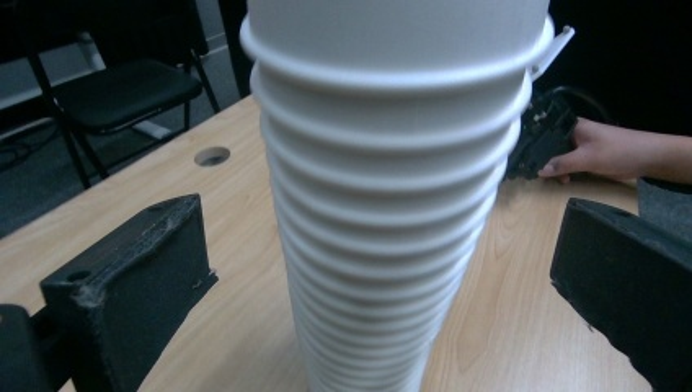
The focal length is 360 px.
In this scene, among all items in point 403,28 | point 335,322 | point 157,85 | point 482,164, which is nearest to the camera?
point 403,28

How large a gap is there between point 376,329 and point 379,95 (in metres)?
0.11

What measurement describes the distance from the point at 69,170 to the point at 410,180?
1848 millimetres

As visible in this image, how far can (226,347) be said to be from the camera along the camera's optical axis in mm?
291

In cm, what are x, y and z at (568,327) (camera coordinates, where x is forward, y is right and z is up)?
(29.6, 18.8, -11.1)

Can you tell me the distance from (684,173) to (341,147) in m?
0.47

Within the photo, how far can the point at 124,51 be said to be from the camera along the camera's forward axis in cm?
174.9

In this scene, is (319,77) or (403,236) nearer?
(319,77)

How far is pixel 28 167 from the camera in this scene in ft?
5.02

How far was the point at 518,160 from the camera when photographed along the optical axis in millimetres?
387

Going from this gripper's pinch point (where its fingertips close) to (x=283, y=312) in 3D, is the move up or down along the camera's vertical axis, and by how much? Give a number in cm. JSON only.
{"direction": "down", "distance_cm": 9.6}

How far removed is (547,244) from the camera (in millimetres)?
365

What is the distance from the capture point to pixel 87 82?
121.8 centimetres

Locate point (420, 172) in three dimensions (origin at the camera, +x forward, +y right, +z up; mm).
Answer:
(98, 20, 7)

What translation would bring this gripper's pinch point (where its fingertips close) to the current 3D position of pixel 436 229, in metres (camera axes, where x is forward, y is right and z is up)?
(0.000, 0.019, -0.003)

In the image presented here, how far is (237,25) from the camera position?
4.593 ft

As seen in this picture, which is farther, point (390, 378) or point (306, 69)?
point (390, 378)

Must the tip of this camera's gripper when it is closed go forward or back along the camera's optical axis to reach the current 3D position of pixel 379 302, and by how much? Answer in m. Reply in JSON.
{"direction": "forward", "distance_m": 0.024}

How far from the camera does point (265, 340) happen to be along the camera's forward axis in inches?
11.59

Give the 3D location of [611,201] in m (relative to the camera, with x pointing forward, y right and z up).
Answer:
(0.410, 0.309, -0.006)

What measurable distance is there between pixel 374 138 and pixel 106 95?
1.34 meters

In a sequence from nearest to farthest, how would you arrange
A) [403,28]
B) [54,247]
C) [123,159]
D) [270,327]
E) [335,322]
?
1. [403,28]
2. [335,322]
3. [270,327]
4. [54,247]
5. [123,159]

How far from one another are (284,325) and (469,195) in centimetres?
24.2

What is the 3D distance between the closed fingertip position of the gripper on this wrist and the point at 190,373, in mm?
247

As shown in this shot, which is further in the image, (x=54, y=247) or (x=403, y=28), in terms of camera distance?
(x=54, y=247)

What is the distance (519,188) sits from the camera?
0.43 m
